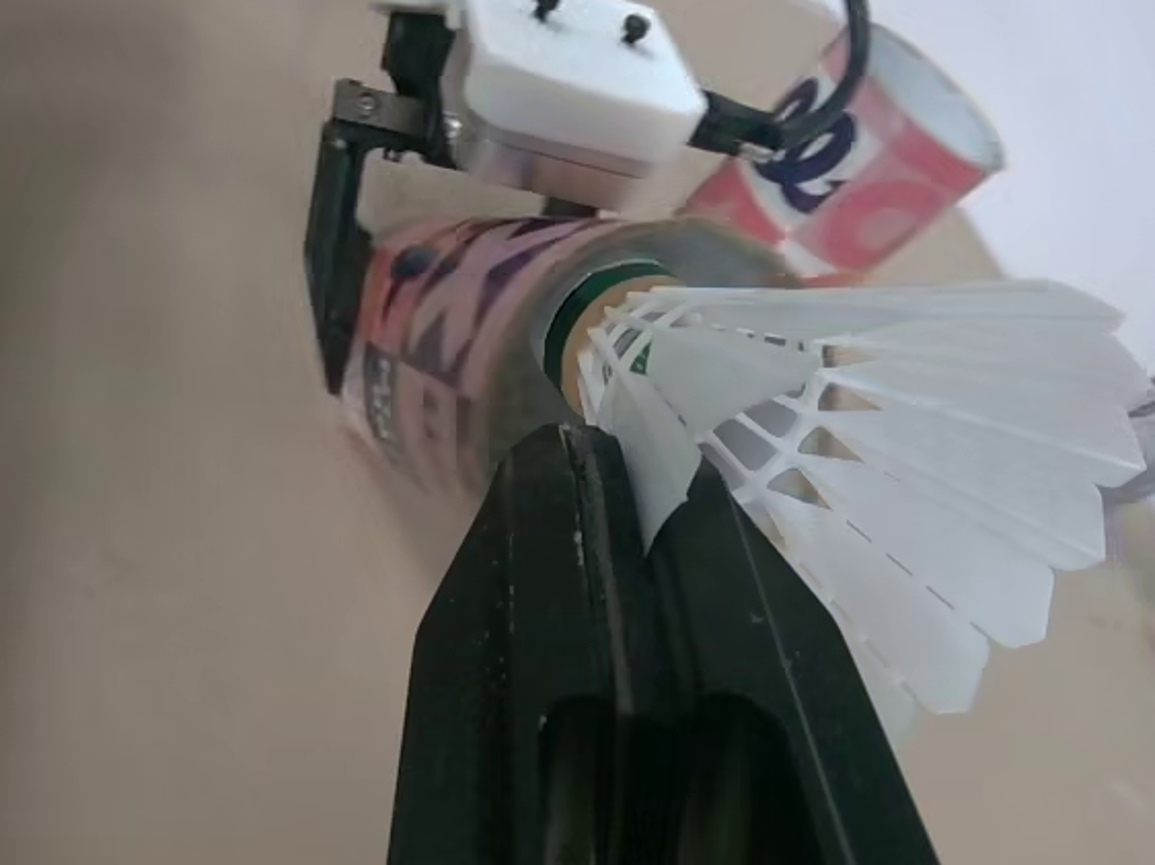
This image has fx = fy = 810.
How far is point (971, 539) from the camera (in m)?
0.106
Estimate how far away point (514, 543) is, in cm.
6.7
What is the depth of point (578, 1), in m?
0.156
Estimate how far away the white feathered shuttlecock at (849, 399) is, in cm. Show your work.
Physical size ≈ 5.8 cm
Opposite edges: (712, 290), (1061, 568)
Apparent size = sqrt((1061 - 712)^2 + (568 - 290)^2) = 446 px
Distance = focal length * physical size / apparent size = 810 * 5.8 / 446 = 10.5 cm
